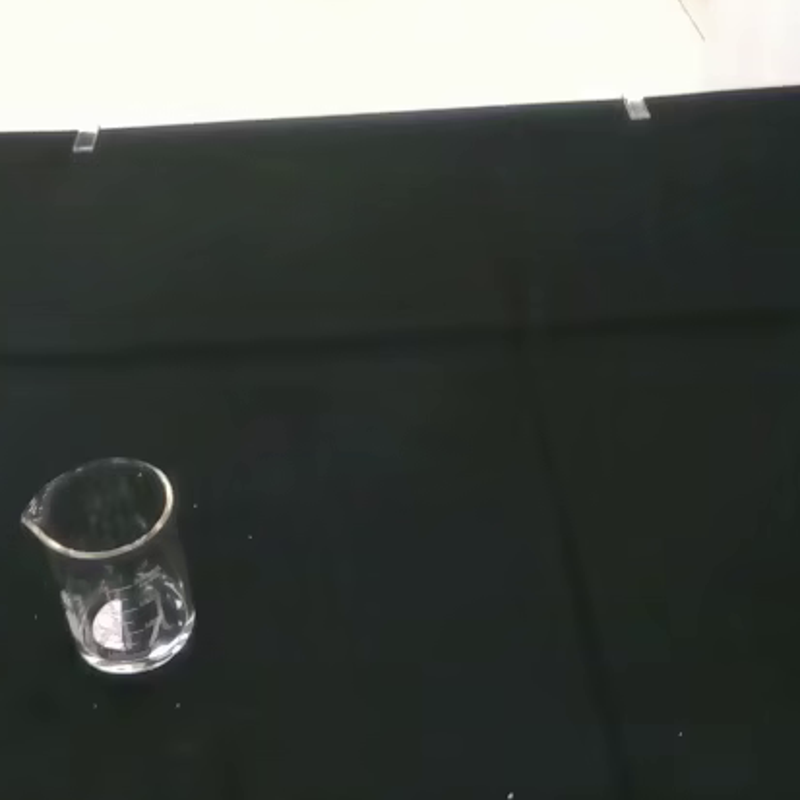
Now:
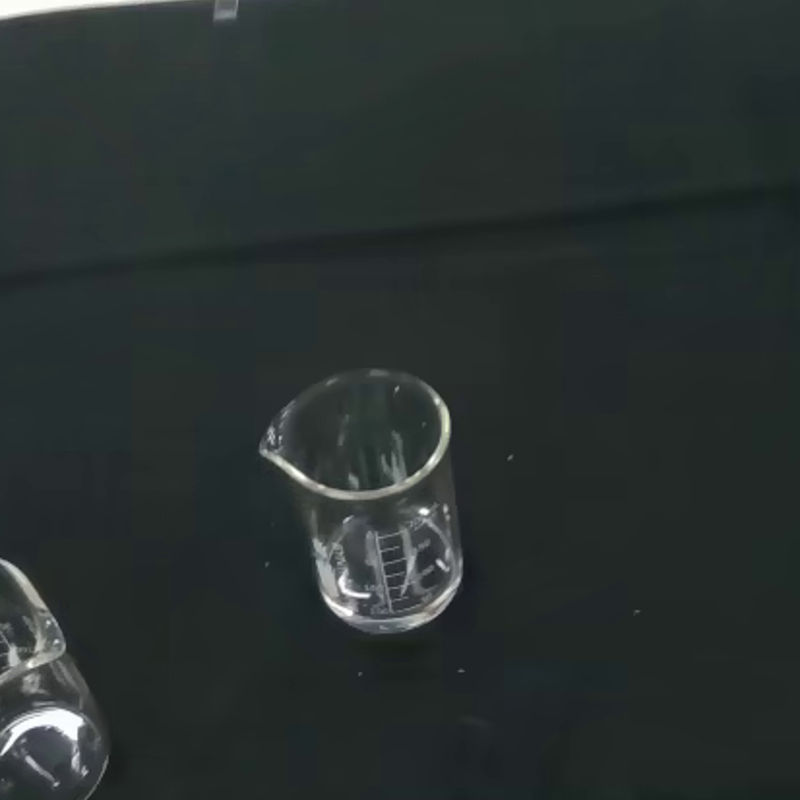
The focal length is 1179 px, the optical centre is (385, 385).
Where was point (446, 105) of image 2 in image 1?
[256, 243]
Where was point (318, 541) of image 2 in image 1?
[65, 593]
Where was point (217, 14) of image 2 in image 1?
[76, 148]
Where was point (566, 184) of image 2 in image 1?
[341, 317]
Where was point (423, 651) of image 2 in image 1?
[150, 689]
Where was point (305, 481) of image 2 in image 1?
[53, 545]
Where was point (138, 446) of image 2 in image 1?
out of view
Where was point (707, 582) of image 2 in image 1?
[385, 642]
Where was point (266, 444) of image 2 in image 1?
[27, 514]
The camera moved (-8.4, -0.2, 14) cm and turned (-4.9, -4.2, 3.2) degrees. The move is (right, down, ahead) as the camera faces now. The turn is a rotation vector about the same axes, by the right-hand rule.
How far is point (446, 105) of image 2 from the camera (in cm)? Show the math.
Match in image 1: (256, 243)
Lens distortion: small
With the camera's turn undone = (256, 243) rotated by (4.9, 4.2, -3.2) degrees = (331, 146)
Shift in x = 331 - 446 = -115 px
Pixels from centre = 331 - 385 = -54 px
Depth = (focal length × move right - pixels from centre × move ahead) / shift = (1179 × (-8.4) - (-54) × 14) / (-115) = (-9903.6 - (-756)) / (-115) = -9147.6 / (-115) = 79.5 cm
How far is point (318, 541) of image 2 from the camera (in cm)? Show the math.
Match in image 1: (65, 593)
Lens distortion: small
With the camera's turn undone = (65, 593) rotated by (4.9, 4.2, -3.2) degrees = (168, 502)
Shift in x = 168 - 318 = -150 px
Pixels from centre = 168 - 385 = -217 px
Depth = (focal length × move right - pixels from centre × move ahead) / shift = (1179 × (-8.4) - (-217) × 14) / (-150) = (-9903.6 - (-3038)) / (-150) = -6865.6 / (-150) = 45.8 cm
